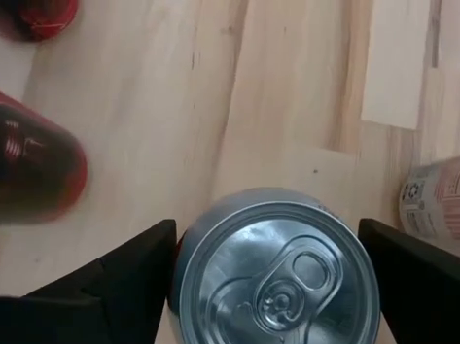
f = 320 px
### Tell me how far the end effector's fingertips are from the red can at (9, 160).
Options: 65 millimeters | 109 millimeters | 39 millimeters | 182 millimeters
109 millimeters

